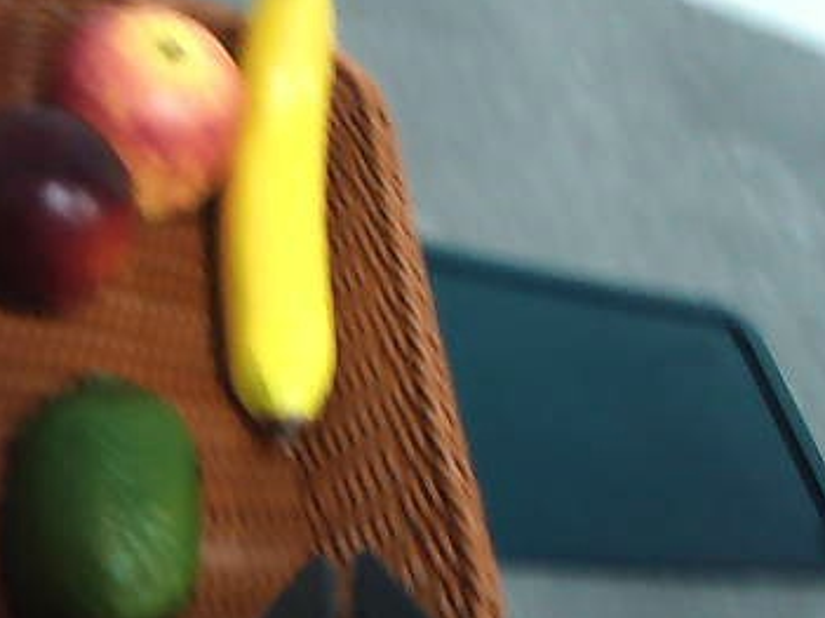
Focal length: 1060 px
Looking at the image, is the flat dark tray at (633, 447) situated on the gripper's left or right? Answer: right
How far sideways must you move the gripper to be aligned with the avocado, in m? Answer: 0.064 to the left
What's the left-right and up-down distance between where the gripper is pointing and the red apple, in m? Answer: 0.067 to the left and 0.017 up
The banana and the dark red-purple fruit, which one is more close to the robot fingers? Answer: dark red-purple fruit
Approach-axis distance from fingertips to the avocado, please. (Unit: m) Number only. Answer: 0.135
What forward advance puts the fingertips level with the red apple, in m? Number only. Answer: 0.262
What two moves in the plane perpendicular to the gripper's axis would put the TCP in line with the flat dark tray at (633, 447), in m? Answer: 0.129 to the right and 0.147 down
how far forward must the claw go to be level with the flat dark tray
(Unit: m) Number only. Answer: 0.328
